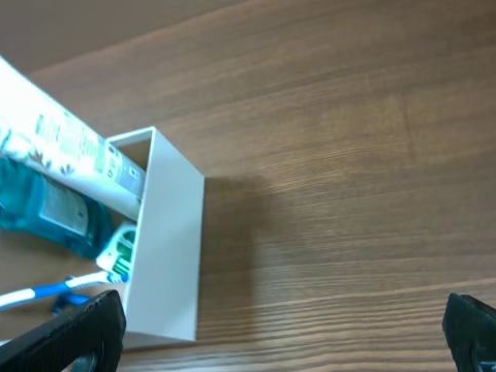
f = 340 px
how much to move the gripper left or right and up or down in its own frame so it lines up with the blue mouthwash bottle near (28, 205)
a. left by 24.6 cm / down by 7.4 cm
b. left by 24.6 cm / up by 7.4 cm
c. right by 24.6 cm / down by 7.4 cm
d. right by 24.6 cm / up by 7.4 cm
a.
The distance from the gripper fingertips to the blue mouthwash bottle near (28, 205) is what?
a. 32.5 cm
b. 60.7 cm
a.
